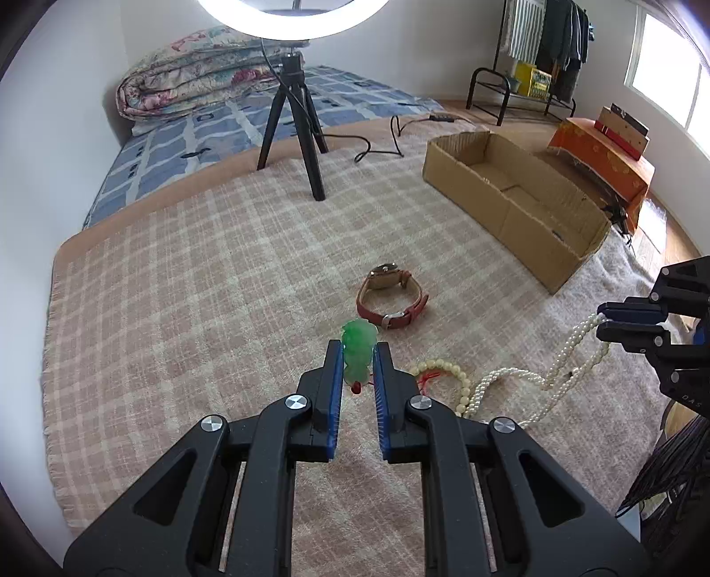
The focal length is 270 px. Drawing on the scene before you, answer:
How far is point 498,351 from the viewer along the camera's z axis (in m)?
0.222

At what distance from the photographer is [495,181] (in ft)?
1.260

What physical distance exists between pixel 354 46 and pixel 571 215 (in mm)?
1596

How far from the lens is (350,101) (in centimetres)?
67.7

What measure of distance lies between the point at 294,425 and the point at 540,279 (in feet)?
1.012

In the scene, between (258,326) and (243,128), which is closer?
(258,326)

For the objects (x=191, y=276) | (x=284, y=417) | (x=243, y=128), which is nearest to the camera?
(x=284, y=417)

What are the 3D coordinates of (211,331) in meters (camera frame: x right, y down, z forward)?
(-0.134, 0.048, 0.228)

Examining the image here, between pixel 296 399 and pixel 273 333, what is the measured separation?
160mm

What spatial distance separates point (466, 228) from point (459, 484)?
31.4 centimetres

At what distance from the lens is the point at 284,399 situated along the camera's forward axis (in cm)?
8.0

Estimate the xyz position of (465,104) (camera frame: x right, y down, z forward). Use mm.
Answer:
(872, -1399, 1727)

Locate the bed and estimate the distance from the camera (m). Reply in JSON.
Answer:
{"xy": [187, 284], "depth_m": 0.259}

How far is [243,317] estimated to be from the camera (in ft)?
0.786

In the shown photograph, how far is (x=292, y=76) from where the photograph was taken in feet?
0.880

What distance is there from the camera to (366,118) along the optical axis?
58.0 centimetres

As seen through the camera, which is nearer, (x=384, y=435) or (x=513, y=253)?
(x=384, y=435)

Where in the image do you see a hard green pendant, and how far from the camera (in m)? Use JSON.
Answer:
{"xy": [357, 351], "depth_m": 0.119}

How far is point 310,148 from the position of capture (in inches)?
12.85
